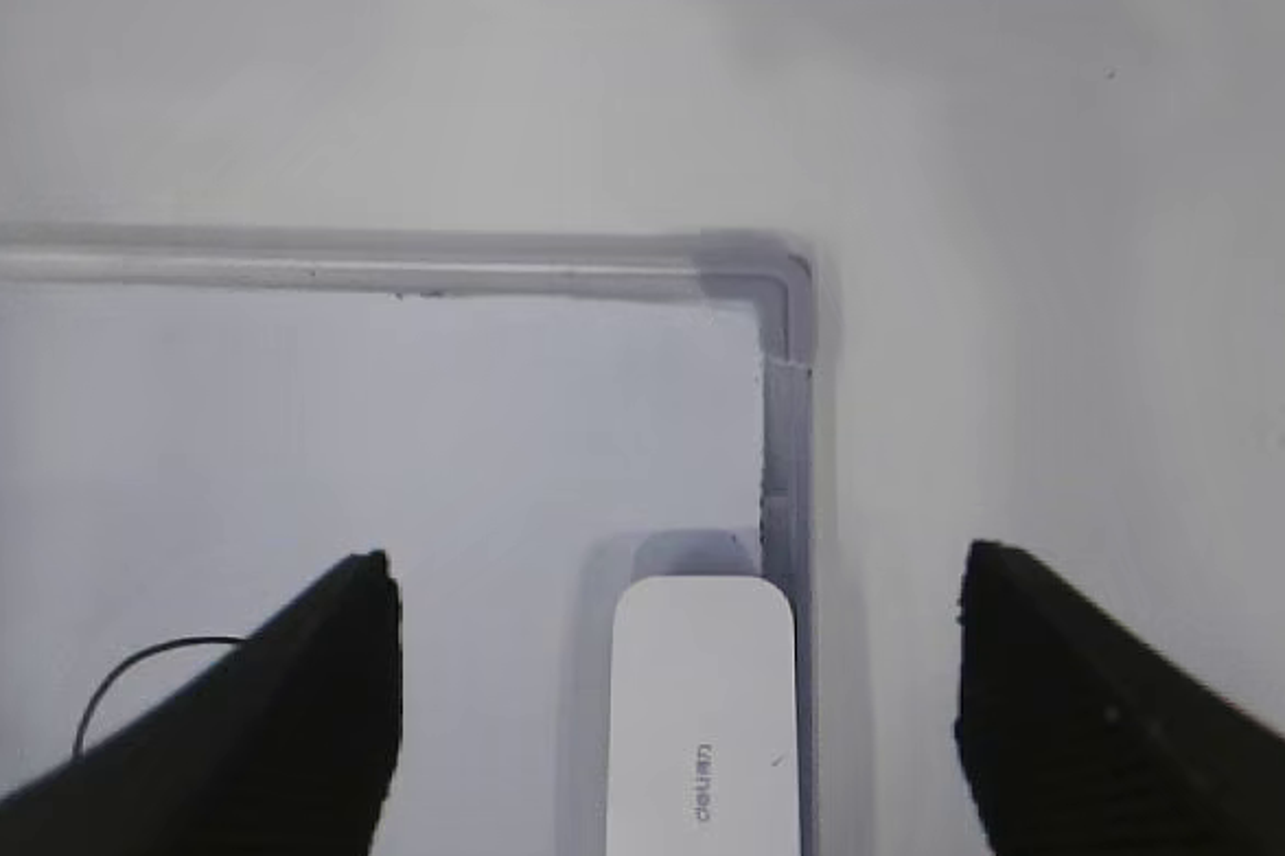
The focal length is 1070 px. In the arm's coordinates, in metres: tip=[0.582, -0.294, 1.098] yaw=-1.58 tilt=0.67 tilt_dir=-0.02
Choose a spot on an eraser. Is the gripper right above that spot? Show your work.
Eraser: pixel (703, 758)
Going straight down, the gripper lands at: (657, 648)
Error right in the image ≈ 0.016 m
Error up in the image ≈ -0.038 m
Image right, in the arm's axes = (cos(yaw), sin(yaw)) = (cos(-1.58), sin(-1.58)) = (-0.009, -1.000)
Image up, in the arm's axes = (-sin(yaw), cos(yaw)) = (1.000, -0.009)
Move = error right × image right + error up × image up = 0.016 × (-0.009, -1.000) + (-0.038) × (1.000, -0.009) = (-0.038, -0.016) m
Target = tip + move = (0.582, -0.294) + (-0.038, -0.016) = (0.544, -0.310) m
Length of the move = √((-0.038)² + (-0.016)²) = 0.041 m
Lined up (within 0.02 m)? 0.041 ≥ 0.02, so no
